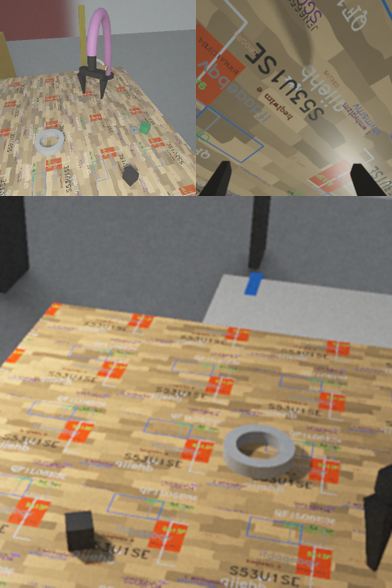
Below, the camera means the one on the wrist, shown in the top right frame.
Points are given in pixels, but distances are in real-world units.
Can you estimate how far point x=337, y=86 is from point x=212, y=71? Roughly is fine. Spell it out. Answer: four inches
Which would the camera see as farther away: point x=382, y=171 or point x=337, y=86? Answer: point x=382, y=171
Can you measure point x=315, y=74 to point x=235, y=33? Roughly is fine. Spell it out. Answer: three inches
